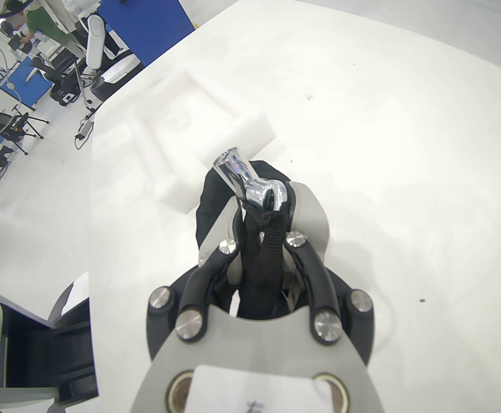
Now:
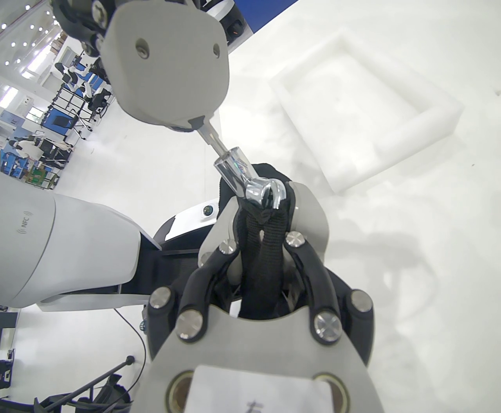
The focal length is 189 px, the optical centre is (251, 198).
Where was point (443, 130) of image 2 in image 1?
[259, 135]
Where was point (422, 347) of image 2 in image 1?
hidden
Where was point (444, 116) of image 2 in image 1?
[249, 120]
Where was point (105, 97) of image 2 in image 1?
[6, 155]
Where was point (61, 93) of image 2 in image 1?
out of view
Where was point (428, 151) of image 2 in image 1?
[255, 156]
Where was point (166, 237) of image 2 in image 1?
[63, 311]
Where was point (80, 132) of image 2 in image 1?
out of view
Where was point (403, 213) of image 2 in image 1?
hidden
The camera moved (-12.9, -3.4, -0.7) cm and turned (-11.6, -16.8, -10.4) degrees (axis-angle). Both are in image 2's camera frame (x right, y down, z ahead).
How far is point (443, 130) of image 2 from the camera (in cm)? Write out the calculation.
Match in image 1: (259, 135)
Lens distortion: too large to triangulate
Estimated depth ~ 20.1 cm
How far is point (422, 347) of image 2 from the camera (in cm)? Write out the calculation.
Match in image 1: hidden, so can't triangulate
Estimated depth ~ 16.6 cm
